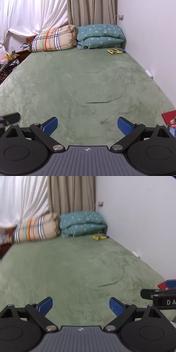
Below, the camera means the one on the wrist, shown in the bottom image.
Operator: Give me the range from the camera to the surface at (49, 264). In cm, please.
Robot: 74 cm
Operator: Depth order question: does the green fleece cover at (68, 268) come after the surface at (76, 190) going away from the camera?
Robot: No
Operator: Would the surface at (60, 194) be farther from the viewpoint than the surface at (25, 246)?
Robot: Yes
